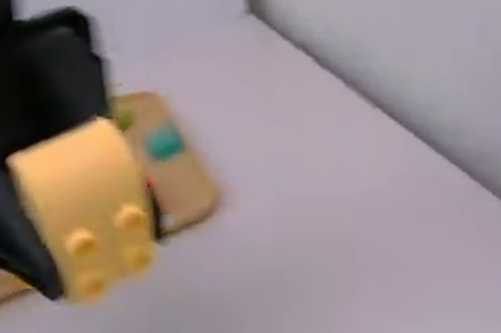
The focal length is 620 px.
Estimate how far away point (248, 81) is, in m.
0.764
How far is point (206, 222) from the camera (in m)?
0.560
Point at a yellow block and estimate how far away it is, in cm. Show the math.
Location: (80, 181)
Opposite edges: (58, 137), (123, 275)
Size in pixels = √((123 - 58)² + (275 - 137)²) = 153 px
Actual size ≈ 4.5 cm
Depth = focal length × actual size / size in pixels = 620 × 4.5 / 153 = 18.2 cm
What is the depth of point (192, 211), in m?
0.566
